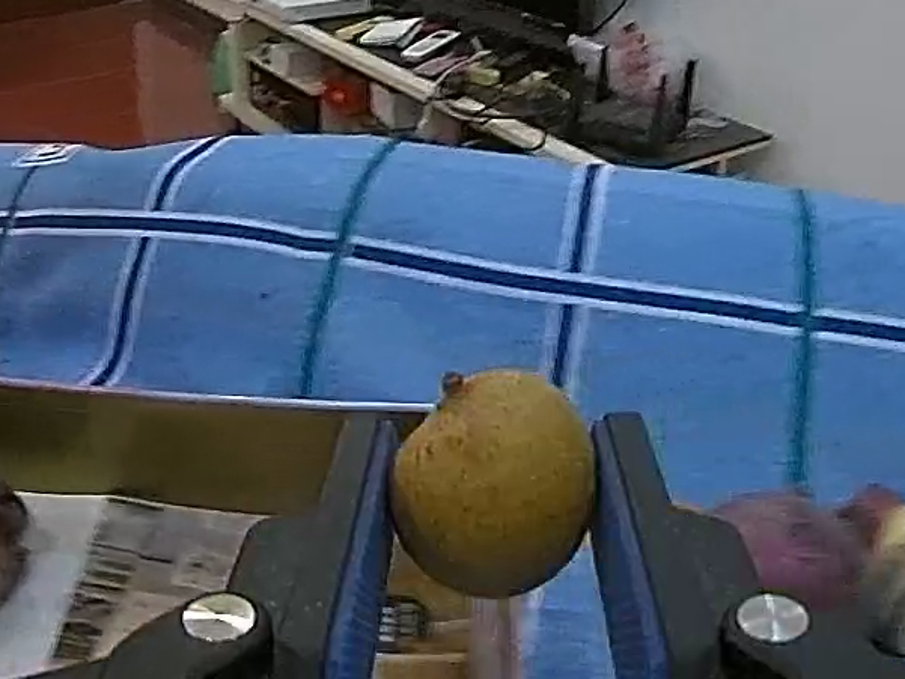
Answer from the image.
Suppose the purple fruit at (803,556) gets towed away from the yellow-brown round fruit at (493,487). Which side of the purple fruit at (803,556) is at the back, left or right?
Left.
Suppose a leash fixed at the camera lets a toy go as far as the yellow-brown round fruit at (493,487) at most. Could the toy get to the purple fruit at (803,556)?
No.
If someone said the purple fruit at (803,556) is nearer the camera than the yellow-brown round fruit at (493,487), would they be right or wrong?
Wrong.
Imagine a barrier running down the right edge of the frame. Which would be nearer to it sideways, the purple fruit at (803,556) or the yellow-brown round fruit at (493,487)?
The purple fruit.
